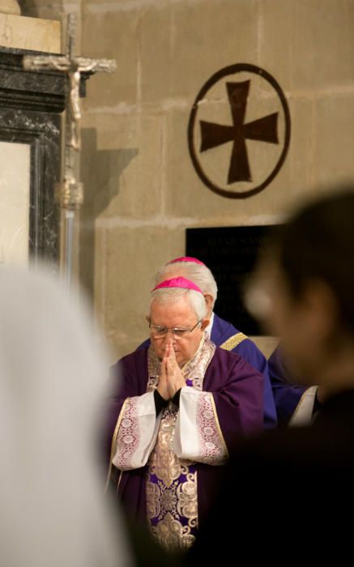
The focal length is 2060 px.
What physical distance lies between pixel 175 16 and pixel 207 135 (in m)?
1.11

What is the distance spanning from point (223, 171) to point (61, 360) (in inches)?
511

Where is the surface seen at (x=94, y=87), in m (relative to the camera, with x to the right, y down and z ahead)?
(-0.66, -1.56, 16.44)

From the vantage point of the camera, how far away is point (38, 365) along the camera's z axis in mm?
2279

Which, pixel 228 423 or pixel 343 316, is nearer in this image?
pixel 343 316

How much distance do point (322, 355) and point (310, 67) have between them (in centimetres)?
1159

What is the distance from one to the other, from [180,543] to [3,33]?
6.15 metres

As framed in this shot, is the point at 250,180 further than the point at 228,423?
Yes

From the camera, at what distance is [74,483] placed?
7.34ft

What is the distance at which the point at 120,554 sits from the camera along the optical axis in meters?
2.25

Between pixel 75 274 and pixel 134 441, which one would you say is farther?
pixel 75 274

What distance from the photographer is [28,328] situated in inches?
90.1

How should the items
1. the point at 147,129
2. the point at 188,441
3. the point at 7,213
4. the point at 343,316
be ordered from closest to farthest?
the point at 343,316 < the point at 188,441 < the point at 7,213 < the point at 147,129

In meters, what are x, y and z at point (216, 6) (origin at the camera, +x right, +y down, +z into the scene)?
(0.30, -2.09, 15.56)

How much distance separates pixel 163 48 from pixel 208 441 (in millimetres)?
7240

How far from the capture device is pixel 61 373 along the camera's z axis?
2283mm

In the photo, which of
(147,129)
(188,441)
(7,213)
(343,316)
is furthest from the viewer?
(147,129)

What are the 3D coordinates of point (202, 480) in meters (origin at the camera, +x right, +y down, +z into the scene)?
(0.12, 0.88, 9.20)

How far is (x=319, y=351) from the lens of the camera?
10.8ft

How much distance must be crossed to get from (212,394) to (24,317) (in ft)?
23.7

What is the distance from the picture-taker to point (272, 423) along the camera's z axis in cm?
1000

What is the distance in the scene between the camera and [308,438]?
3049mm

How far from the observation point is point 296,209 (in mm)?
3395
